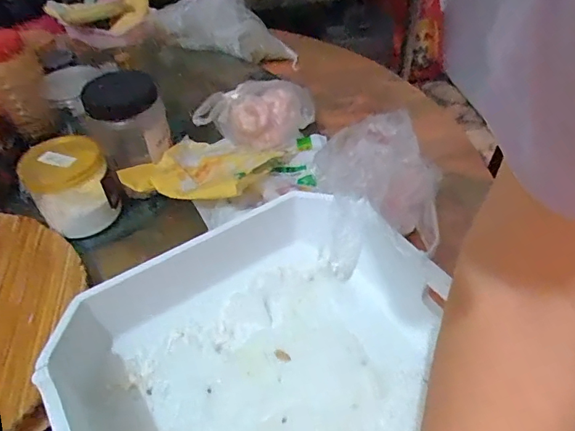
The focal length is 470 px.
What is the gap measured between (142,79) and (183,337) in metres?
0.339

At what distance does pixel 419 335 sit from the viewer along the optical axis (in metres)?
0.519

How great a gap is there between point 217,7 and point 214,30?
5.0 cm

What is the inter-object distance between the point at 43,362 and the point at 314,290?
28.9cm

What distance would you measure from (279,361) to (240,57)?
25.66 inches

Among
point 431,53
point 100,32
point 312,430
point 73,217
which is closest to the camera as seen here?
point 312,430

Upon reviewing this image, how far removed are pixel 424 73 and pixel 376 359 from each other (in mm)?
1926

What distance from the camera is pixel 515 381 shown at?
0.244 metres

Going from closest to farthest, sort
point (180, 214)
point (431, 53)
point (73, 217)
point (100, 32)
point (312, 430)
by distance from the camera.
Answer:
point (312, 430) < point (73, 217) < point (180, 214) < point (100, 32) < point (431, 53)

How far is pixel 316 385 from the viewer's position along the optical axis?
0.486m

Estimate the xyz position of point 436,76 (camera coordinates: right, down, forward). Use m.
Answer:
(0.695, -0.653, 2.221)

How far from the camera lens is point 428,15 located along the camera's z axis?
198.5cm

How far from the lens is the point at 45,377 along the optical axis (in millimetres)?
378

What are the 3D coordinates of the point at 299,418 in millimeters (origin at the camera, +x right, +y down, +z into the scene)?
(11, 199, 464)

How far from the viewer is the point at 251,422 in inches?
17.99

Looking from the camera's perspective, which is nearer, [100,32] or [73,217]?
[73,217]

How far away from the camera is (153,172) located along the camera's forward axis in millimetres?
601

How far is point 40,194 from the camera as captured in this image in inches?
23.12

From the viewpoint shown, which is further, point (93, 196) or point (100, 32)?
point (100, 32)

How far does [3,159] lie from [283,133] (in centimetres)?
39.0

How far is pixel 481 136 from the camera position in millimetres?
1951

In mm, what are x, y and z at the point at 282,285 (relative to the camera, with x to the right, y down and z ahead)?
(-6, 82, 559)

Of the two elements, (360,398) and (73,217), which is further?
(73,217)
